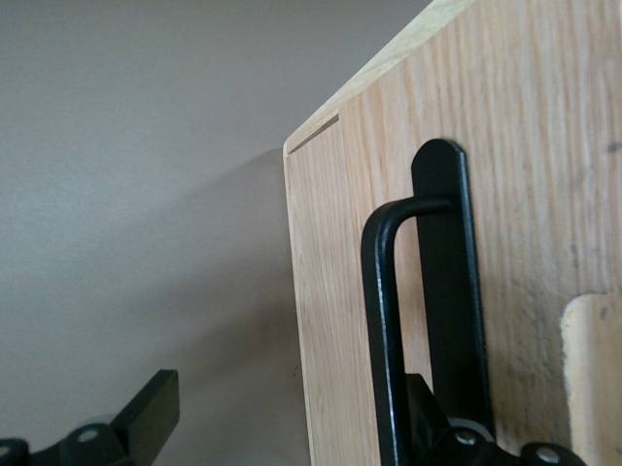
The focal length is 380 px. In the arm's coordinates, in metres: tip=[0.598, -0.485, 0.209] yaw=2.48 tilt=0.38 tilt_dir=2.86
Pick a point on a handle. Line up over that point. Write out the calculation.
Handle: pixel (385, 330)
Where the gripper would land: (222, 287)
Offset right in the image ≈ 0.023 m
Offset up in the image ≈ 0.021 m, ignoring height (the point only appears below the landing spot because of the viewpoint)
Image right, in the arm's axes = (cos(yaw), sin(yaw)) = (cos(2.48), sin(2.48)) = (-0.789, 0.614)
Image up, in the arm's axes = (-sin(yaw), cos(yaw)) = (-0.614, -0.789)
Move = offset right · image right + offset up · image up = 0.023 · (-0.789, 0.614) + 0.021 · (-0.614, -0.789) = (-0.031, -0.002) m
Goal = tip + move = (0.598, -0.485) + (-0.031, -0.002) = (0.567, -0.487) m
Distance to move = √((-0.031)² + (-0.002)²) = 0.031 m
Lined up before the move (within 0.02 m)? 0.031 ≥ 0.02, so no
